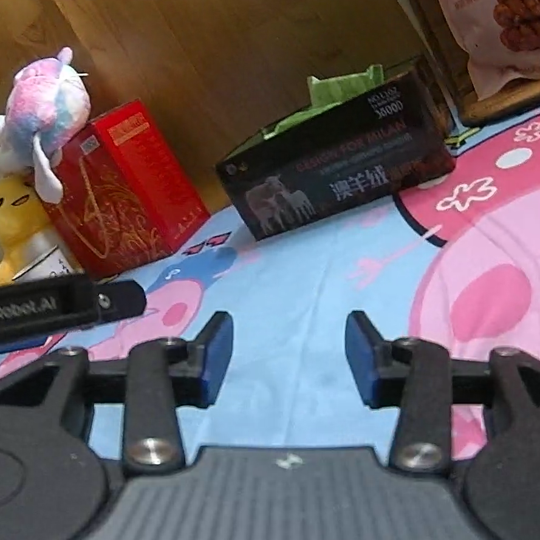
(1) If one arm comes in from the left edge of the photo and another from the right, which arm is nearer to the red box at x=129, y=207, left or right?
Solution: left
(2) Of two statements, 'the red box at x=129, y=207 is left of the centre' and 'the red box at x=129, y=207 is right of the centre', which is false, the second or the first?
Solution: the second
